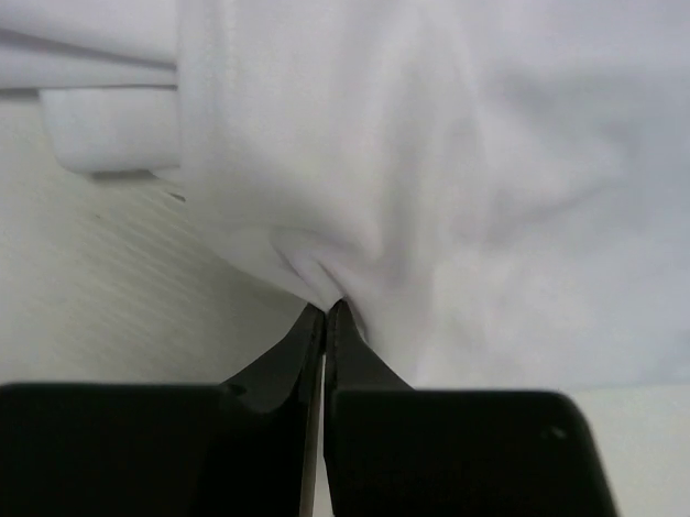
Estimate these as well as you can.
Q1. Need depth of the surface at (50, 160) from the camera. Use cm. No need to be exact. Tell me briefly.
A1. From where the picture was taken, the surface at (50, 160) is about 14 centimeters away.

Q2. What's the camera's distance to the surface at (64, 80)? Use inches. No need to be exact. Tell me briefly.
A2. The z-distance from the camera to the surface at (64, 80) is 5 inches.

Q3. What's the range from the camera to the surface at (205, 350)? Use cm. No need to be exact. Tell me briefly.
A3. From the viewpoint of this photo, the surface at (205, 350) is 16 centimeters away.

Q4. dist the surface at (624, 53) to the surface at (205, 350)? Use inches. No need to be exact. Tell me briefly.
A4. The real-world distance between the surface at (624, 53) and the surface at (205, 350) is approximately 7 inches.

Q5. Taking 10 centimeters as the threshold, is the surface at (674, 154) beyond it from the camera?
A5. yes

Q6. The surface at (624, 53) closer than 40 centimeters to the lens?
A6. yes

